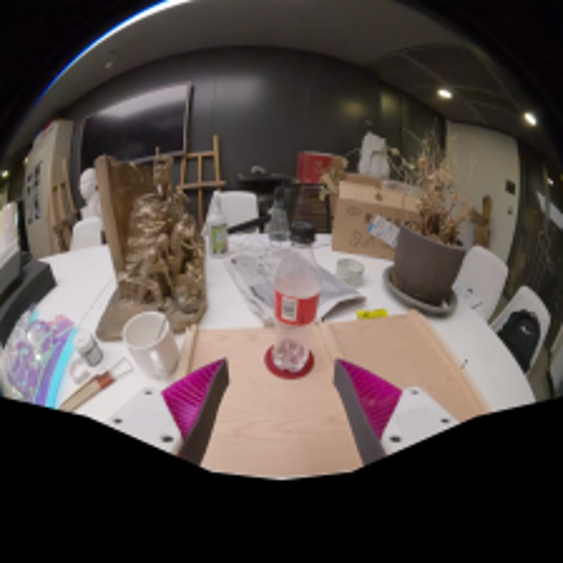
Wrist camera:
**How far back from the lens is the table at [388, 295]?
[A] 22.9 inches
[B] 12.1 inches**
A

**I want the one farther from the camera, the potted plant at [428, 260] or the spot at pixel [330, 159].
[A] the spot at pixel [330, 159]
[B] the potted plant at [428, 260]**
A

**What is the true 3D distance from the table at [388, 295] to the light wooden board at [277, 423]?
[A] 196.3 inches
[B] 40.7 inches
[C] 18.5 inches
[D] 89.4 inches**
C

**How far off is the spot at pixel [297, 338] from whoever took this picture?
[A] 2.9 inches
[B] 23.3 inches
[C] 11.6 inches
[D] 5.7 inches**
C

**Looking at this photo, what's the depth of the round red coaster at [290, 375]?
[A] 1.7 inches
[B] 13.5 inches
[C] 6.8 inches
[D] 3.4 inches**
B

**Next: the spot at pixel [360, 129] or the light wooden board at [277, 423], which is closer to the camera?
[A] the spot at pixel [360, 129]
[B] the light wooden board at [277, 423]**
B

**In this image, which is closer: the tall brown sculpture at [157, 247] or the spot at pixel [139, 375]?
[A] the tall brown sculpture at [157, 247]
[B] the spot at pixel [139, 375]**
B

